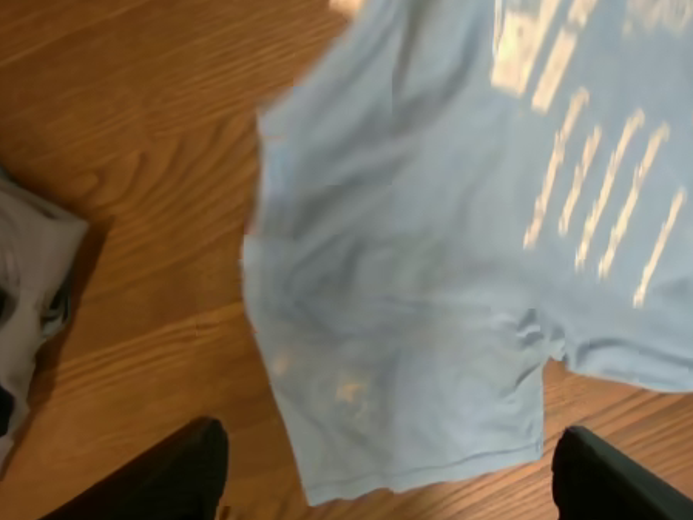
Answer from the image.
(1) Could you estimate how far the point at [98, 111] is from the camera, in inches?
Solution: It's 14.5 in away.
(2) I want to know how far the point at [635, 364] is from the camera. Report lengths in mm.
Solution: Roughly 355 mm from the viewpoint.
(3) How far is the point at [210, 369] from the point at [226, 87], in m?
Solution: roughly 0.206 m
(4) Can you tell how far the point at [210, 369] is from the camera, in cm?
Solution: Looks like 38.9 cm.
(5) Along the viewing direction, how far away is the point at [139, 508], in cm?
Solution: That's 6.7 cm.
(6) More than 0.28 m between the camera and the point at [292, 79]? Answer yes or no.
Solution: yes
